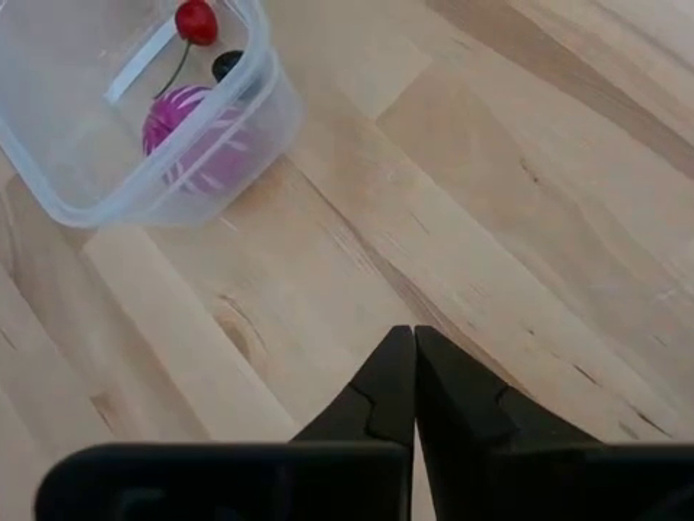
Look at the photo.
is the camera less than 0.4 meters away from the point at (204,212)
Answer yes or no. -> yes
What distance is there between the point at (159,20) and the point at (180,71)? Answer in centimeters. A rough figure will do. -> 4 centimeters
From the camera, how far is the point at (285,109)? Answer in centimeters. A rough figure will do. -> 24 centimeters
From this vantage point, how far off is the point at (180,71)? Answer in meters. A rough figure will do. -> 0.30 meters
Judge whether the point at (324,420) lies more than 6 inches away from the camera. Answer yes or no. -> no
